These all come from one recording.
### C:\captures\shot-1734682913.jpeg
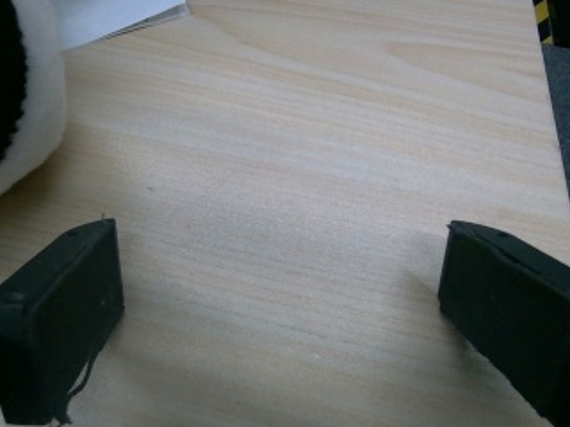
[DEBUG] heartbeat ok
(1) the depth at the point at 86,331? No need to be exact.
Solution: 0.07 m.
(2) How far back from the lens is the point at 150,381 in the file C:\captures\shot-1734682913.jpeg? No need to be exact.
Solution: 0.09 m.
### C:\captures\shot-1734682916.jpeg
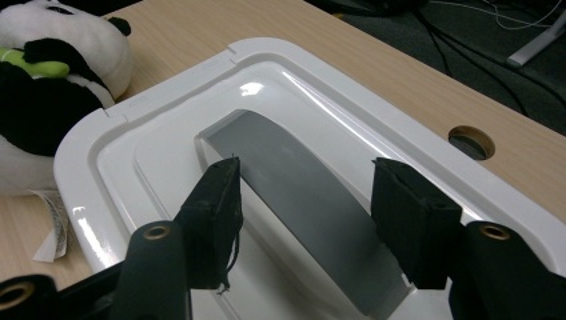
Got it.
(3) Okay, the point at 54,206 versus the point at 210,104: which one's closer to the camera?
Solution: The point at 210,104.
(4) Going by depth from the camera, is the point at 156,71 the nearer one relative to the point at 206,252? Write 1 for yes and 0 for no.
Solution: 0
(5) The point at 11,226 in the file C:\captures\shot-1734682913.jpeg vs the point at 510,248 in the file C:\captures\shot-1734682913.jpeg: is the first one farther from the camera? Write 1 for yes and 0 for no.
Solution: 1
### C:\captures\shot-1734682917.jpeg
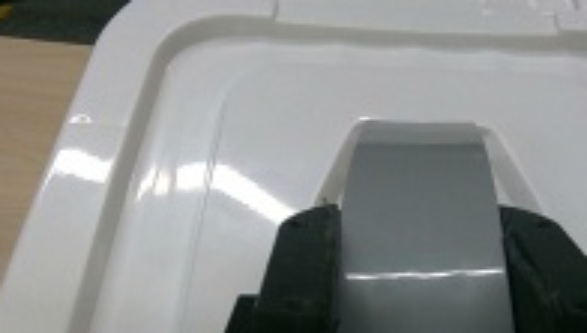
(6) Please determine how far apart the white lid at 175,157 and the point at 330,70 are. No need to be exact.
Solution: 0.05 m.
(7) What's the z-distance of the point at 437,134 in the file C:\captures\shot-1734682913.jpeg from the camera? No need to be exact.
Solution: 0.13 m.
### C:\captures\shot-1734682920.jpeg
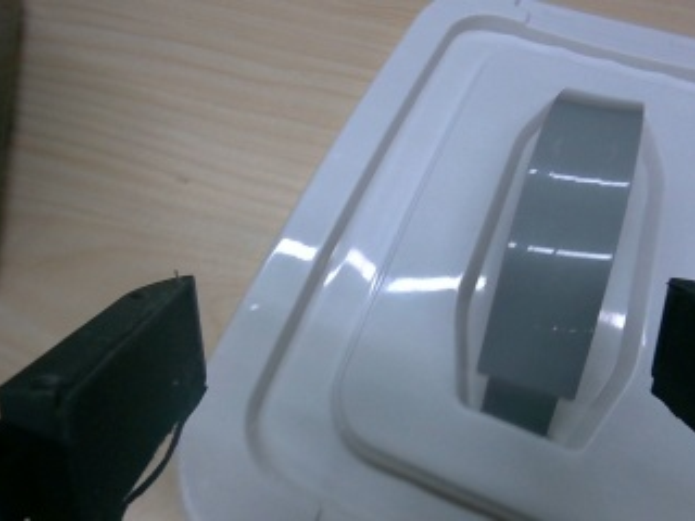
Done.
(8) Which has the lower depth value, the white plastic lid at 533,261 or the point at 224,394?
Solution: The white plastic lid at 533,261.
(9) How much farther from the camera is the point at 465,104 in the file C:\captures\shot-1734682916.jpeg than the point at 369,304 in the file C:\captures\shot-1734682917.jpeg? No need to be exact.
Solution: 0.27 m.
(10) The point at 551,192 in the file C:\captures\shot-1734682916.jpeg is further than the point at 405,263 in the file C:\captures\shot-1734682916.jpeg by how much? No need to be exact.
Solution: 0.21 m.
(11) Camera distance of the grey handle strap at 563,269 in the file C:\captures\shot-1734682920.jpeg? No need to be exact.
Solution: 0.11 m.
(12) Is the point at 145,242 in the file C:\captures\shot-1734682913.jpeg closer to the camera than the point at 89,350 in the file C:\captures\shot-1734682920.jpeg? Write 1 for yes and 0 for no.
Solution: 0
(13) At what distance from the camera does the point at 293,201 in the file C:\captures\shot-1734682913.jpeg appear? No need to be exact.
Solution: 0.12 m.
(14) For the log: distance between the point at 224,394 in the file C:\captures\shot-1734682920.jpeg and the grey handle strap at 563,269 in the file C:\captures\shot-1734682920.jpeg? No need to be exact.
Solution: 0.10 m.
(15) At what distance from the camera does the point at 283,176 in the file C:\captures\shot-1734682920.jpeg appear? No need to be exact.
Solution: 0.18 m.
